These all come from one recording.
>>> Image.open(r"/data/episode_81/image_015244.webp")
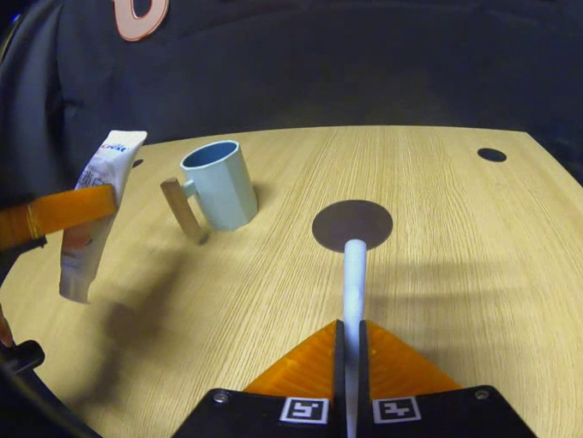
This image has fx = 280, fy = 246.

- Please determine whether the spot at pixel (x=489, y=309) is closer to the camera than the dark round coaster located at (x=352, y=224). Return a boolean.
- true
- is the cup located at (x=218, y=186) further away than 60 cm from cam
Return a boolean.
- false
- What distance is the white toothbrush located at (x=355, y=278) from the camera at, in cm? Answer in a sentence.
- In camera coordinates, the white toothbrush located at (x=355, y=278) has a depth of 14.5 cm.
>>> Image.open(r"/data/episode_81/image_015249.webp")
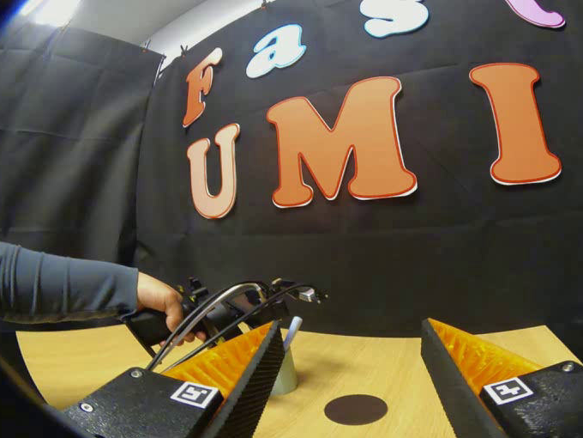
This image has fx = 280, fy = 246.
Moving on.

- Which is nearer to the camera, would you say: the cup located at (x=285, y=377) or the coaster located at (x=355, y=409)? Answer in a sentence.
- For the cup located at (x=285, y=377) versus the coaster located at (x=355, y=409), closer to the camera is the coaster.
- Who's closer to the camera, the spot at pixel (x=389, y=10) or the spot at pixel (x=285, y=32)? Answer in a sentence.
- Checking the spot at pixel (x=389, y=10) against the spot at pixel (x=285, y=32), the one with less depth is the spot at pixel (x=389, y=10).
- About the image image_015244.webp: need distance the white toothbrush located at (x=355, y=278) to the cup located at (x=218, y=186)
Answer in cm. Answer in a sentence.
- The distance of the white toothbrush located at (x=355, y=278) from the cup located at (x=218, y=186) is about 20.0 cm.
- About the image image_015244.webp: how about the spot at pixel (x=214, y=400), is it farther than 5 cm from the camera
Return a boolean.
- true
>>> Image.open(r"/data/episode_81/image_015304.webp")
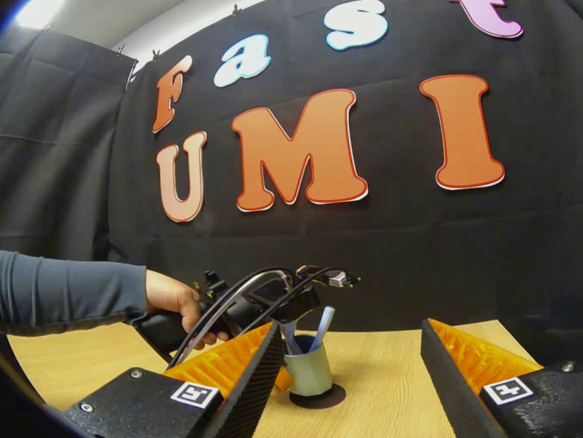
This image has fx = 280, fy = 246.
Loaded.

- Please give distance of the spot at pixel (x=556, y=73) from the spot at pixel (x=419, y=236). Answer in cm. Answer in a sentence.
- The straight-line distance between the spot at pixel (x=556, y=73) and the spot at pixel (x=419, y=236) is 56.2 cm.
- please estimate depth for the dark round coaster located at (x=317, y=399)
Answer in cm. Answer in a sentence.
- In camera coordinates, the dark round coaster located at (x=317, y=399) has a depth of 33.1 cm.
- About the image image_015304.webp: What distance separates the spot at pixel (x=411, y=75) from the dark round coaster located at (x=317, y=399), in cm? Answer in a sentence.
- The actual distance between the spot at pixel (x=411, y=75) and the dark round coaster located at (x=317, y=399) is close to 71.6 cm.
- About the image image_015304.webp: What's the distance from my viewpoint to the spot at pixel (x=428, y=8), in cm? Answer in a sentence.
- The image puts the spot at pixel (x=428, y=8) at a depth of 43.8 cm.
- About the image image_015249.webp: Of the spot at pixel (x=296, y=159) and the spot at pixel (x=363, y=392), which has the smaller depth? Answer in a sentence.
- In the depth comparison of the spot at pixel (x=296, y=159) and the spot at pixel (x=363, y=392), the closer one is the spot at pixel (x=363, y=392).
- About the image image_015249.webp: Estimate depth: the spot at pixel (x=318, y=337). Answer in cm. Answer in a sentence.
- In camera coordinates, the spot at pixel (x=318, y=337) has a depth of 60.4 cm.
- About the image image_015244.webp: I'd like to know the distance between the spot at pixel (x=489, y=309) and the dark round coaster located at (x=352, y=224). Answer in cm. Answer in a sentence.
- The estimated distance from the dark round coaster located at (x=352, y=224) to the spot at pixel (x=489, y=309) is 17.0 cm.
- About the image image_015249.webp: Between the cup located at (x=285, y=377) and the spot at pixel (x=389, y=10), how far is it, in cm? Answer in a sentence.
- The spot at pixel (x=389, y=10) and the cup located at (x=285, y=377) are 90.3 cm apart.
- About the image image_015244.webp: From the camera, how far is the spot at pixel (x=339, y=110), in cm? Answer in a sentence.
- The spot at pixel (x=339, y=110) sits 49.6 cm from the camera.
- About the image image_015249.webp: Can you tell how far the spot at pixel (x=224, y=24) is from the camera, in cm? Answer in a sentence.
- The distance between the lens and the spot at pixel (x=224, y=24) is 86.1 cm.
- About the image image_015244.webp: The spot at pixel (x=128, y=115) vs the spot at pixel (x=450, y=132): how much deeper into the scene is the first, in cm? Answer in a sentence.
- The additional distance from the camera to the spot at pixel (x=128, y=115), beyond the spot at pixel (x=450, y=132), is 27.3 cm.
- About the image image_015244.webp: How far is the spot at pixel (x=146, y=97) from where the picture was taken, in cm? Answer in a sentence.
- The distance between the camera and the spot at pixel (x=146, y=97) comes out to 61.7 cm.
